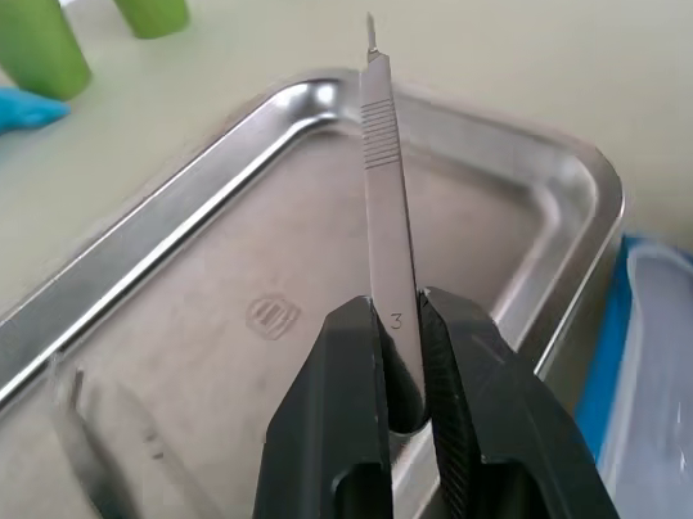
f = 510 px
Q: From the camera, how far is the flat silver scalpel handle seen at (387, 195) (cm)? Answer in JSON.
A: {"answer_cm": 11.5}
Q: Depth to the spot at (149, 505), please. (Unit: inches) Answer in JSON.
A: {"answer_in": 7.4}
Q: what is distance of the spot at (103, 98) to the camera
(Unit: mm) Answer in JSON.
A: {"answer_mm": 400}
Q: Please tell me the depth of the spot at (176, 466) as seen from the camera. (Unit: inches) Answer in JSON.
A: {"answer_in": 7.7}
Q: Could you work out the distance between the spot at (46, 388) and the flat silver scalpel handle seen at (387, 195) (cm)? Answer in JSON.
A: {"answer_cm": 19.7}
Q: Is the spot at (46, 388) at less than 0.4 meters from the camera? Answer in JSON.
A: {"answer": true}
